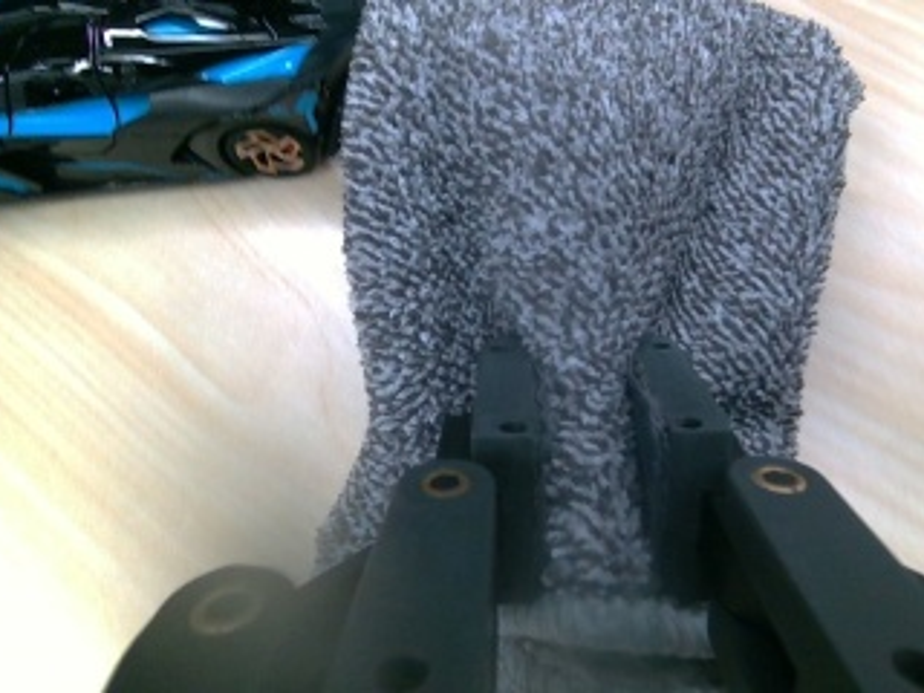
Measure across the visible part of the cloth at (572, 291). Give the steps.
Actual size ≈ 6.8 cm
Edges: (351, 278), (815, 306)
Size in the image = √((815 - 351)² + (306 - 278)²) = 465 px
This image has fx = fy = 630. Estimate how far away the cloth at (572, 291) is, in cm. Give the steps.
Depth = focal length · actual size / size in the image = 630 · 6.8 / 465 = 9.2 cm
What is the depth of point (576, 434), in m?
0.085
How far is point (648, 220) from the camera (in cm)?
9.1
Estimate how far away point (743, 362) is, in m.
0.092
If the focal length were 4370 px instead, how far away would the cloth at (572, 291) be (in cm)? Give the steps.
Depth = focal length · actual size / size in the image = 4370 · 6.8 / 465 = 63.9 cm
